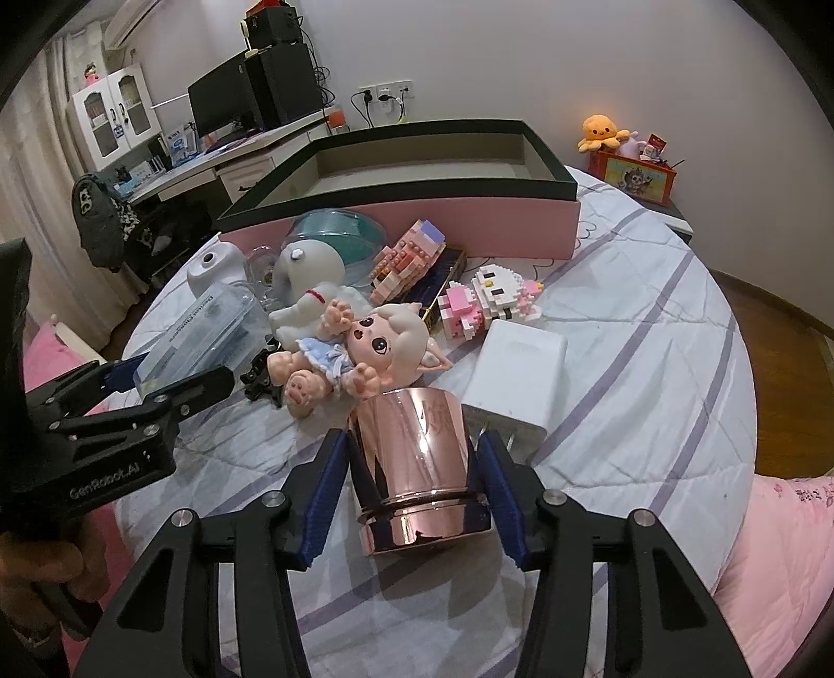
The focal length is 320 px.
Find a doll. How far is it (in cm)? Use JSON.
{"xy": [380, 351], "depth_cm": 14.0}
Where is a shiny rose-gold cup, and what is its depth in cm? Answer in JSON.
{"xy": [412, 455], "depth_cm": 9.4}
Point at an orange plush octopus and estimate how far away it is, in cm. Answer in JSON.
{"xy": [600, 133], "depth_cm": 78.0}
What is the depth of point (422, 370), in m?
0.145
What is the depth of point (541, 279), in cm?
19.5
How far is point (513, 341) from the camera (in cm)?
14.3
